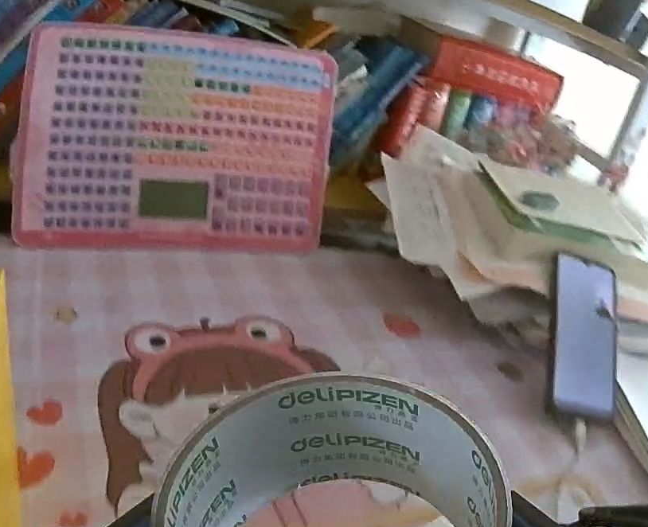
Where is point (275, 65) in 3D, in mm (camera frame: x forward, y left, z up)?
(590, 50, 206)

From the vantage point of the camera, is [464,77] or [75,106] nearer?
[75,106]

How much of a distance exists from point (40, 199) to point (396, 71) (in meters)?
0.426

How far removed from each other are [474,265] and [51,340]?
370 mm

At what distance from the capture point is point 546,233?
547 mm

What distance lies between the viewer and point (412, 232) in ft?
1.893

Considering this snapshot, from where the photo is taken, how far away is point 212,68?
1.854ft

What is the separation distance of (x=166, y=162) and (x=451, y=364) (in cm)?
33.2

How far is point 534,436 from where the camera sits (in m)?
0.464

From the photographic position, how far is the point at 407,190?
0.639m

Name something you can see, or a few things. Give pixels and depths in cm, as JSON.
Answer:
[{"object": "tape roll", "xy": [332, 446], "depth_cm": 13.9}]

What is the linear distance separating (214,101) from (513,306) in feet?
1.162

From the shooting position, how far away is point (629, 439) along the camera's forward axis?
19.10 inches

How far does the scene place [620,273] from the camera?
567 millimetres

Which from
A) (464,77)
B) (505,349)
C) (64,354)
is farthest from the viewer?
(464,77)

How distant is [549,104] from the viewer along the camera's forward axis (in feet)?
2.588

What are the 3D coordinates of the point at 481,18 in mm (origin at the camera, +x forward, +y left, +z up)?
(893, -251, 409)

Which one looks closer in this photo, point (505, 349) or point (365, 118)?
point (505, 349)
